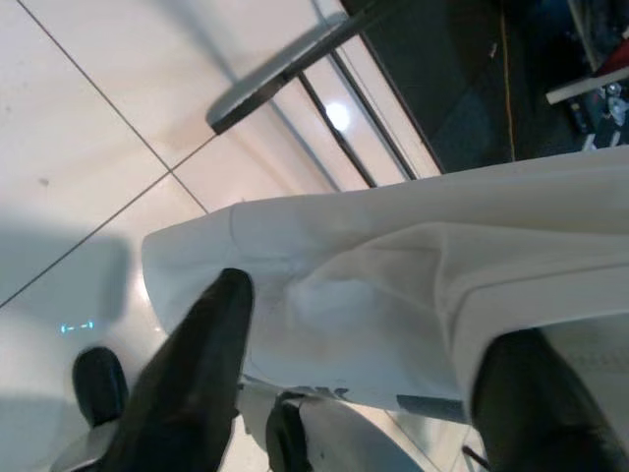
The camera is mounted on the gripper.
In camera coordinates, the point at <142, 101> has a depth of 68.1 centimetres.
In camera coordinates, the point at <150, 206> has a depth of 68.3 centimetres.
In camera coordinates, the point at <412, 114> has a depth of 108.2 centimetres.
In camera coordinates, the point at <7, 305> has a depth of 56.3 centimetres.
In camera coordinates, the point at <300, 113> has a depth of 87.7 centimetres.
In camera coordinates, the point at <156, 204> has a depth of 68.9 centimetres.
